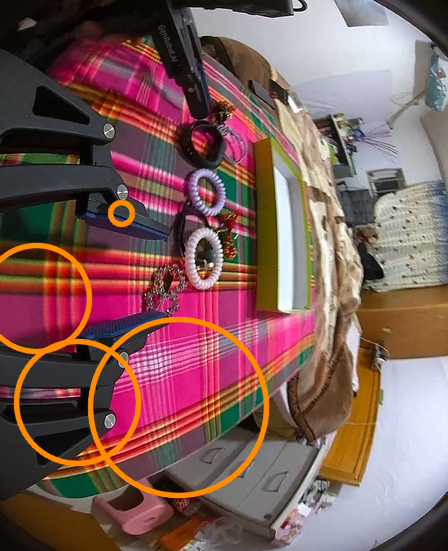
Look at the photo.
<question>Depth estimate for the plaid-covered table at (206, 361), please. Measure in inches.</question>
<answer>7.9 in</answer>
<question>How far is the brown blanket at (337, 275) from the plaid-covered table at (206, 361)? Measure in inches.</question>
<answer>43.8 in</answer>
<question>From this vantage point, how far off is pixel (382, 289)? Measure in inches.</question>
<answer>79.9 in</answer>
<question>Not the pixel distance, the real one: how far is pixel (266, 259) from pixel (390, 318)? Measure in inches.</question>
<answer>81.4 in</answer>
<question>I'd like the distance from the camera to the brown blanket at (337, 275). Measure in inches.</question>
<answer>42.0 in</answer>
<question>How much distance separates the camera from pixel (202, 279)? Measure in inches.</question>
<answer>7.5 in</answer>
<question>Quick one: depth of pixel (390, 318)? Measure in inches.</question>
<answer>58.8 in</answer>
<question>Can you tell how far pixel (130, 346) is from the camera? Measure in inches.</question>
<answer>3.2 in</answer>
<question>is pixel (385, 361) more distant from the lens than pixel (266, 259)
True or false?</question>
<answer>True</answer>
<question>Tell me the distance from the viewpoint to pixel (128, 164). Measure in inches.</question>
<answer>5.6 in</answer>
